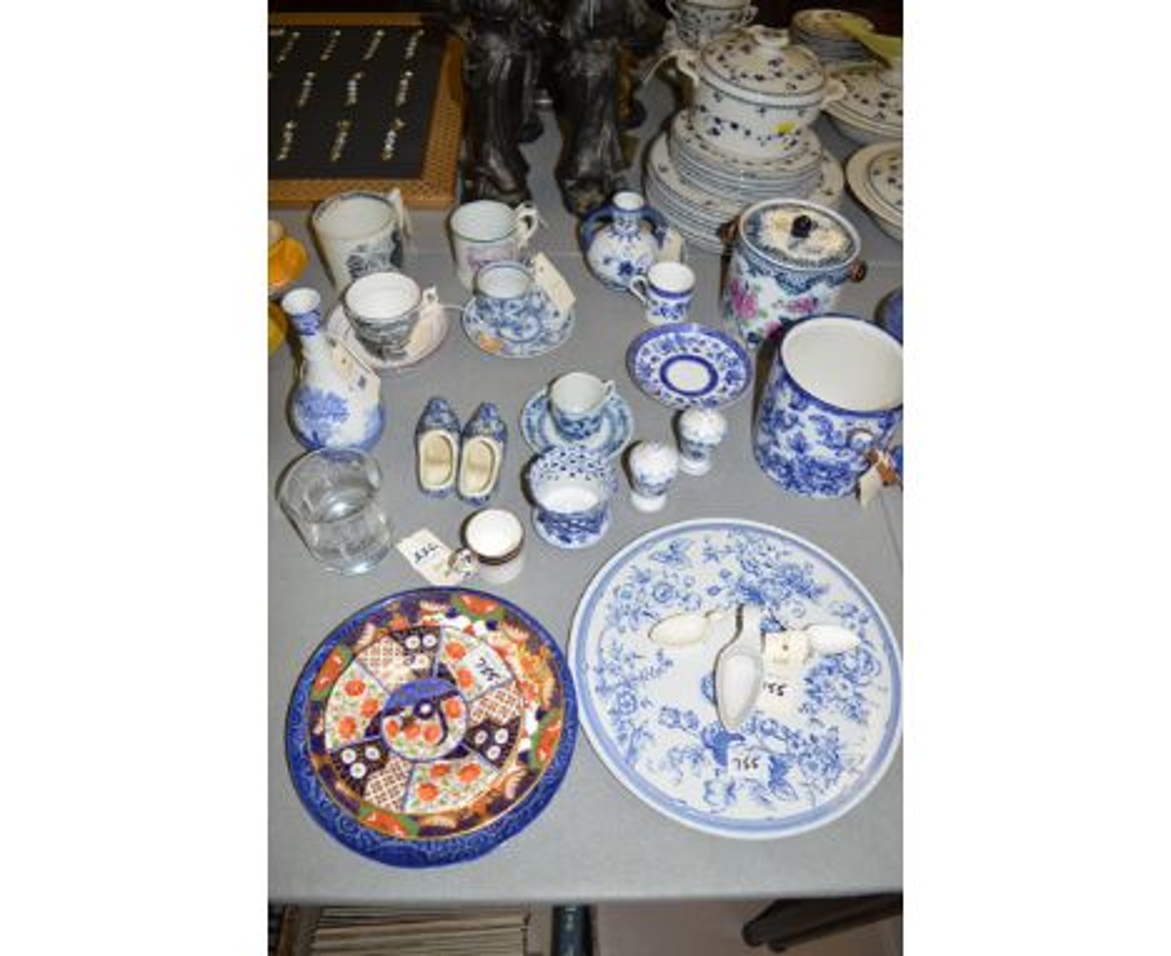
Prompt: what depth is the spot at x=799, y=659 at
Response: 0.94 m

Prompt: What's the range from the camera to the shallow white dish @ x=679, y=681?
Response: 0.94 m

Prompt: Tell me how far into the scene the stacked plate @ x=729, y=181 sits, measured from the camera.
Response: 1.26 m

Prompt: Seen from the camera, which is farther off, the spot at x=726, y=13 or the spot at x=631, y=286?
Response: the spot at x=726, y=13

Prompt: Tell me the distance between the camera and the spot at x=636, y=381.
Response: 1.18 m

